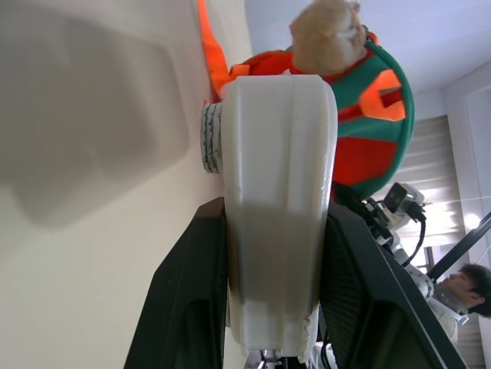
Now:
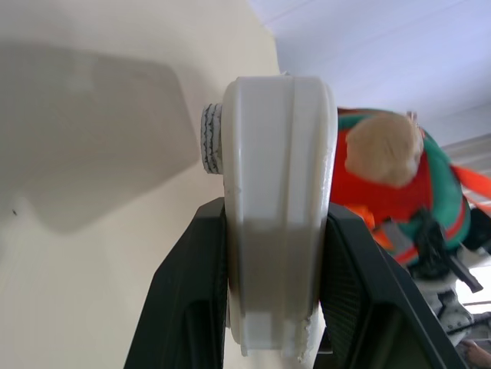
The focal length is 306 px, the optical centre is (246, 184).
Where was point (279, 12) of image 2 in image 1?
out of view
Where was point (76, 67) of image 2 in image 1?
out of view
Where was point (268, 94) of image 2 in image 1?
moved
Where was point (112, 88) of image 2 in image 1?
out of view
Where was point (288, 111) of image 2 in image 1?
moved
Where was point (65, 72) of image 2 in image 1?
out of view
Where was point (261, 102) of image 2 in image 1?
moved
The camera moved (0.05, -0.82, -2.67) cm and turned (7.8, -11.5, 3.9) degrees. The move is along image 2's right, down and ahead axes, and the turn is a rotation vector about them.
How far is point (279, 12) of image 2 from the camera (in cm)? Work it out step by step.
Same point in image 1: out of view, so can't triangulate
Depth by eye ≈ 55.3 cm
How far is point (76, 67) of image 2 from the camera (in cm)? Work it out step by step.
Same point in image 1: out of view, so can't triangulate
Depth by eye ≈ 14.4 cm
